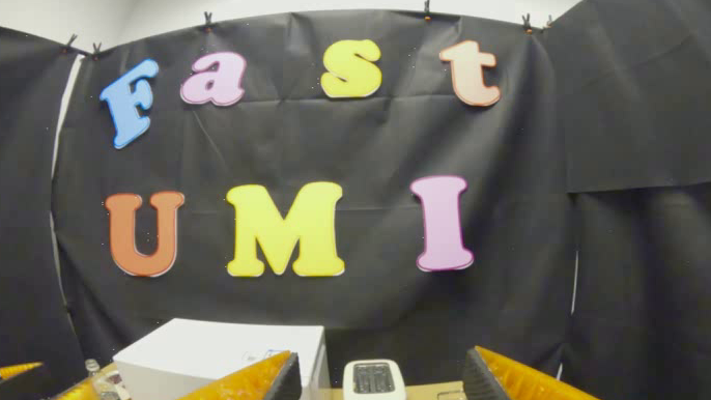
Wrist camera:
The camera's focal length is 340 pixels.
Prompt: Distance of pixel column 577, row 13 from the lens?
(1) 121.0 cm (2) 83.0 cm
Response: (2) 83.0 cm

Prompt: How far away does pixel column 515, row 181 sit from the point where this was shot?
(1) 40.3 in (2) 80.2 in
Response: (1) 40.3 in

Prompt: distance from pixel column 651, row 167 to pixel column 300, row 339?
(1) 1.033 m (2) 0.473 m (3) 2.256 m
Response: (1) 1.033 m

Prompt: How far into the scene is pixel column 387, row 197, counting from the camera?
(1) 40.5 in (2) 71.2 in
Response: (1) 40.5 in

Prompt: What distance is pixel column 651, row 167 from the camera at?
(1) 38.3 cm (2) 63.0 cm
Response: (2) 63.0 cm

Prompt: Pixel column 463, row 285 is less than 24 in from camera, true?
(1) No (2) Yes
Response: (1) No

